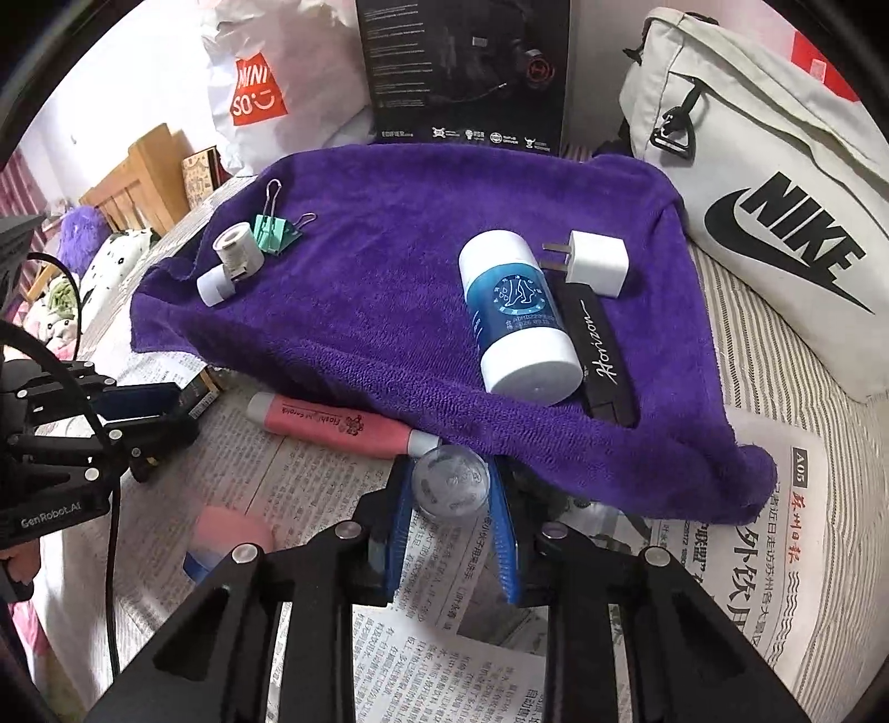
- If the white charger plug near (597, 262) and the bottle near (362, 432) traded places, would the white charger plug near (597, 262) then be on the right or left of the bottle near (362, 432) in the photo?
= left
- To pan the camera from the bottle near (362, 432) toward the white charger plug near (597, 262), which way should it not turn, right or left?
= left
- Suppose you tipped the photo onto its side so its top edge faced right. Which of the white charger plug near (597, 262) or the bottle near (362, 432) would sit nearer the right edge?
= the white charger plug
